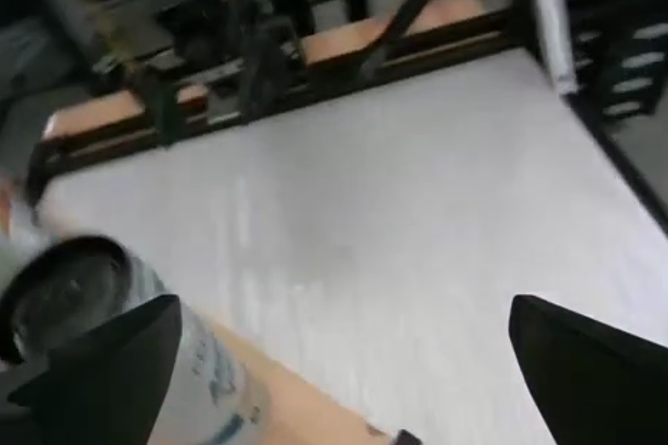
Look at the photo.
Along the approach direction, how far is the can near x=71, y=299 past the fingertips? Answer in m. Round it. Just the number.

0.05

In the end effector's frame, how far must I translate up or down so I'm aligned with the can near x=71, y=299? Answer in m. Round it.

down 0.02

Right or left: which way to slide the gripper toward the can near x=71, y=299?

left

